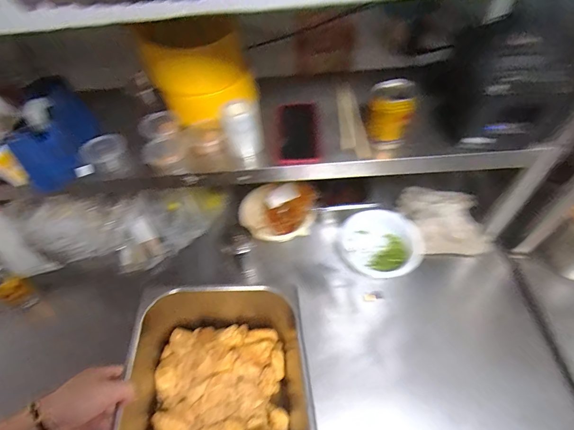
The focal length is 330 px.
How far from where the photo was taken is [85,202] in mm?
733

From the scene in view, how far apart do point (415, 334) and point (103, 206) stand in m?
0.724

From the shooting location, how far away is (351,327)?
0.668 m

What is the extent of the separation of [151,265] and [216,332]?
10.35 inches

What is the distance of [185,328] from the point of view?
61.2 centimetres

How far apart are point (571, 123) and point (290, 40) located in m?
0.554

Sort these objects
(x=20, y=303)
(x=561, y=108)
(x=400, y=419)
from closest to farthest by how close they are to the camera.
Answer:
1. (x=561, y=108)
2. (x=400, y=419)
3. (x=20, y=303)

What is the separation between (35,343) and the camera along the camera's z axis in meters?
0.784

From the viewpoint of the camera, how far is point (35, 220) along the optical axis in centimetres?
76.8

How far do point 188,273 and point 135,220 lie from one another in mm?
179

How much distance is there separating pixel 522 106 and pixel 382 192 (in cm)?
34.6

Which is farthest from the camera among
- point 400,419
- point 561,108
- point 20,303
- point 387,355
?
point 20,303

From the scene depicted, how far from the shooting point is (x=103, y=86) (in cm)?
58.3

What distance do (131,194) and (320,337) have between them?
0.512 metres

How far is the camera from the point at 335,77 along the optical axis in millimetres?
813

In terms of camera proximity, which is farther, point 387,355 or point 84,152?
point 387,355

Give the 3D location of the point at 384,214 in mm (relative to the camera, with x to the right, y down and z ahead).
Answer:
(228, -2, 768)

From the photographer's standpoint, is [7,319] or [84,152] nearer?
[84,152]

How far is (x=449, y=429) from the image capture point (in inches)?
22.08

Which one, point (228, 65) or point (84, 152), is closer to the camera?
point (84, 152)

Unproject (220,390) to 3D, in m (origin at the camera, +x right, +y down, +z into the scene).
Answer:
(-0.112, 0.296, 0.555)

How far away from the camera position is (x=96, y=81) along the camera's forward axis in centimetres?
55.3

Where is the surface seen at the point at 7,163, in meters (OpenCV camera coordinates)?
(-0.470, -0.087, 0.554)
